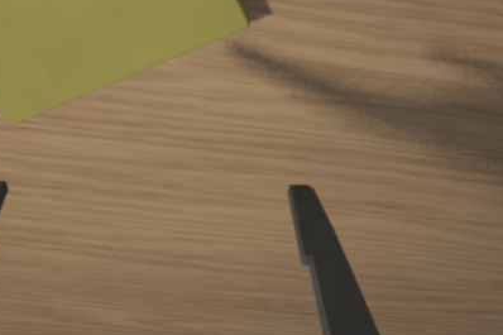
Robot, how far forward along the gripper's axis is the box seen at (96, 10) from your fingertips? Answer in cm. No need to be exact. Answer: 11 cm ahead.
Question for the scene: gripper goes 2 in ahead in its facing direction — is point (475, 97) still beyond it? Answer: Yep.
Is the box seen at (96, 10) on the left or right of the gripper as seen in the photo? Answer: Left!
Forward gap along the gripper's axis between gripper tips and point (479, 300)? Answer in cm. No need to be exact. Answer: 13 cm ahead.
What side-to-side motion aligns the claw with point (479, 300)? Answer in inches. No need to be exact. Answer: From here, 10 in to the right.
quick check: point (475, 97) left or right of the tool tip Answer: Right!
